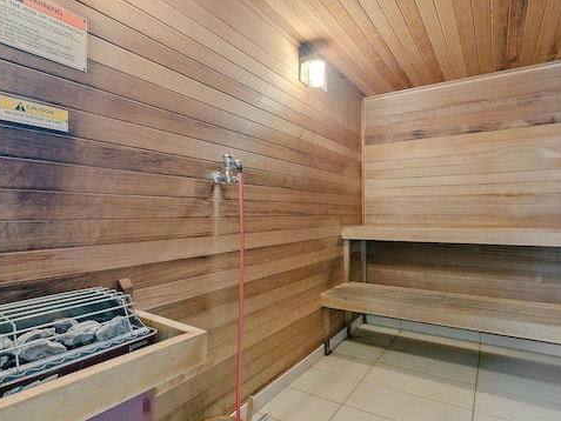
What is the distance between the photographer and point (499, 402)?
2.06 m

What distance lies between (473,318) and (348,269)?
1.08 meters

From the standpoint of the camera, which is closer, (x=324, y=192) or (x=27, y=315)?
(x=27, y=315)

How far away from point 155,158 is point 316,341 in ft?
6.25

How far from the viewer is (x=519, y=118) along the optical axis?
9.06 ft

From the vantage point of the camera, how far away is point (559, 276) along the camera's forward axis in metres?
2.65

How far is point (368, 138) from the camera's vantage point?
340 centimetres

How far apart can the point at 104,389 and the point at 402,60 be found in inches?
108

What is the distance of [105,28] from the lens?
1.25 m

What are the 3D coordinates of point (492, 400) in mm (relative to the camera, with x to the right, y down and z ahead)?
(1288, 1154, 2085)

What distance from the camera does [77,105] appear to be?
1169 millimetres

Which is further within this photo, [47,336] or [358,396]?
[358,396]

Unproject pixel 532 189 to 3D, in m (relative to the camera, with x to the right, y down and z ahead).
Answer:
(1.98, -0.16, 2.69)

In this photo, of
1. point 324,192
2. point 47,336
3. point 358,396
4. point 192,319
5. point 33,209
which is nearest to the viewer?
point 47,336

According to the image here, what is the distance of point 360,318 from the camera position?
3407 millimetres

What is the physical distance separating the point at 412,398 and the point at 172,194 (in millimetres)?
1867

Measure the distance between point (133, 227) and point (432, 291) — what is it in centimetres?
257

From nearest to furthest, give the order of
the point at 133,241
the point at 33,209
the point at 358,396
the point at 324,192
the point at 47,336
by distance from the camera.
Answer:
the point at 47,336
the point at 33,209
the point at 133,241
the point at 358,396
the point at 324,192

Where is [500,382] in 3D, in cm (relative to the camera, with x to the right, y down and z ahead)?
(147, 115, 230)

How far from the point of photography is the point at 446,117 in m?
3.05

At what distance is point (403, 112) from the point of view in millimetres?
3242

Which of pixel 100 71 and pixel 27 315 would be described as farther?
pixel 100 71

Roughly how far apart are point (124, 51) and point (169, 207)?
61 cm
